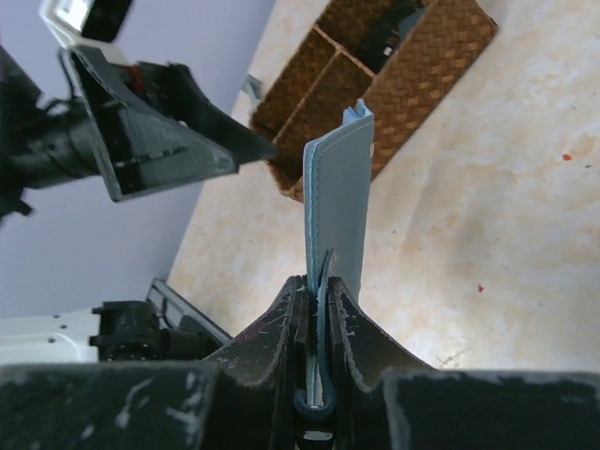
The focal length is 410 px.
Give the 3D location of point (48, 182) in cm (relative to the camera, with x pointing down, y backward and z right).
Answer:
(-3.5, -34.4, -20.5)

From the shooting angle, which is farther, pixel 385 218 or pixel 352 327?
pixel 385 218

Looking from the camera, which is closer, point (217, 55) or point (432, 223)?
point (432, 223)

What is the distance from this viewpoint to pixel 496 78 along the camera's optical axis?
36.1cm

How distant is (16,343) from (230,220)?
0.327 m

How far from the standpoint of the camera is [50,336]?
484mm

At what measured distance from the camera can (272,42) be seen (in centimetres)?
79.9

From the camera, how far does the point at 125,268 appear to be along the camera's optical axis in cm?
83.0

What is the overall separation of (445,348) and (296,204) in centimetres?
28.9

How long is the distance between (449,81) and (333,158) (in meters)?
0.312

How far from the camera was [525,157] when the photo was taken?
31.4cm

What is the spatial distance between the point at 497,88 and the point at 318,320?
33.5 centimetres

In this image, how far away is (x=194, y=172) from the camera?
287 millimetres

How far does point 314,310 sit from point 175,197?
2.588 ft

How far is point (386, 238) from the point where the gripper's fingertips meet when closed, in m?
0.267

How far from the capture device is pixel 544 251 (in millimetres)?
280

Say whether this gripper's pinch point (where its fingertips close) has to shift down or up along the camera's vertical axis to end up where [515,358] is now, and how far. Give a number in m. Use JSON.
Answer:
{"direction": "down", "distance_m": 0.072}

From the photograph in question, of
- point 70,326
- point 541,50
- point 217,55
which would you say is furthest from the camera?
point 217,55

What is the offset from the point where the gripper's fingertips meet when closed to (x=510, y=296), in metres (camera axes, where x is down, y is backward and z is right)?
(0.032, -0.140, 0.149)

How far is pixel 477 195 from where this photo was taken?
337 millimetres

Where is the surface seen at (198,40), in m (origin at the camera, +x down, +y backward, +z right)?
(-0.374, -0.839, -0.205)

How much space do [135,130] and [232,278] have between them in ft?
1.198

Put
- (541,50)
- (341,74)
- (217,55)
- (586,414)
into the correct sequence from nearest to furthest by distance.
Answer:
(586,414) → (541,50) → (341,74) → (217,55)

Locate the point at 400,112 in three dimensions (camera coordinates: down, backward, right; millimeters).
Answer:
(-111, -397, 100)

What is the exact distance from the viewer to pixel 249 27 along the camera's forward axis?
2.930 feet

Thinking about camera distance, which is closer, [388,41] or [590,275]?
[590,275]

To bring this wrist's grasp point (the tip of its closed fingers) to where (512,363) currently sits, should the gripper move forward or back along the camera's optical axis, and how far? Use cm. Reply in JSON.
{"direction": "forward", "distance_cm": 12.4}
